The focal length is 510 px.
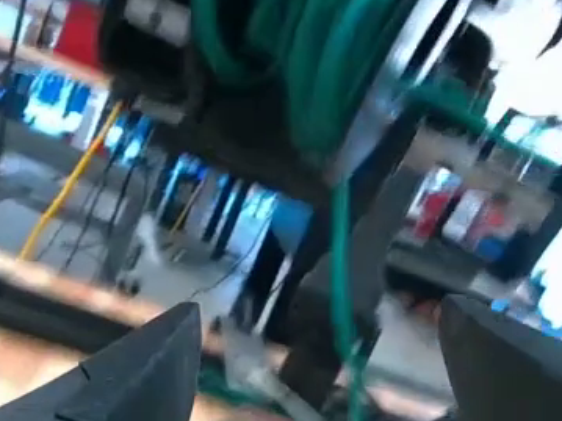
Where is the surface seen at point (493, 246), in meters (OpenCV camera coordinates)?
(0.073, 0.012, 0.175)

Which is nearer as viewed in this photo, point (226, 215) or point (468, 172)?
point (468, 172)

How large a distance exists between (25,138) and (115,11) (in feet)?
5.995

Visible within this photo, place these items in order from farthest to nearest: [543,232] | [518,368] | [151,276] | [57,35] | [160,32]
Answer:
[151,276] > [57,35] > [160,32] > [543,232] > [518,368]

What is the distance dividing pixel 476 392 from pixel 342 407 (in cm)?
46.7

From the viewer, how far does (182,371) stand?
97mm

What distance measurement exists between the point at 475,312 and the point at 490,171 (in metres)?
0.088

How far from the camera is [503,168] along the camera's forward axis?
0.557 feet

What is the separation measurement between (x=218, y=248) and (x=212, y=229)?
0.148 meters

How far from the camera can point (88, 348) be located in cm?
45.5

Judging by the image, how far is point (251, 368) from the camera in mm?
517

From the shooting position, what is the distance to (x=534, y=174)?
16.9cm

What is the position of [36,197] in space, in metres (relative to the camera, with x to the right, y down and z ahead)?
(-0.935, -0.048, 1.921)

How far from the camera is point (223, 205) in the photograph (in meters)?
3.676

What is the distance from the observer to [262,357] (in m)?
0.556

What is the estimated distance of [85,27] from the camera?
5.757 ft

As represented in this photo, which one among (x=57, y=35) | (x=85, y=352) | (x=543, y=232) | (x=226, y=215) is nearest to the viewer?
(x=543, y=232)

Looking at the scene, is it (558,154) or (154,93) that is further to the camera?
(154,93)

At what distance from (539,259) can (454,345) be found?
9.3cm

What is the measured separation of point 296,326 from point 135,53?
354mm

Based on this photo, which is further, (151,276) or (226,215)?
(226,215)

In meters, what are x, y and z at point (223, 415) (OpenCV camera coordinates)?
(-0.052, 0.185, 0.447)

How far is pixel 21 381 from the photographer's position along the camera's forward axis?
38.4 cm
